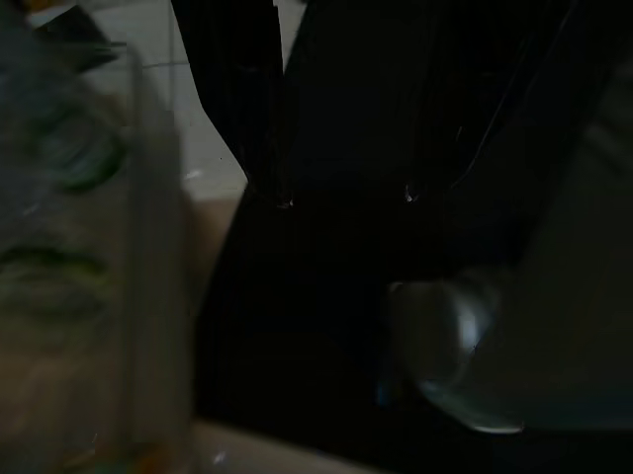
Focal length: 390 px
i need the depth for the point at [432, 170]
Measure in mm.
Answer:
94 millimeters
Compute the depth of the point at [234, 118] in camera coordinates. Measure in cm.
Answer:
8 centimeters
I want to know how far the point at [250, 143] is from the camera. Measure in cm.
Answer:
8 centimeters
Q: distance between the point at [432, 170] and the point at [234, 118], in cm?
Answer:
5 centimeters
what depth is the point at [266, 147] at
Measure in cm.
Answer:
8 centimeters
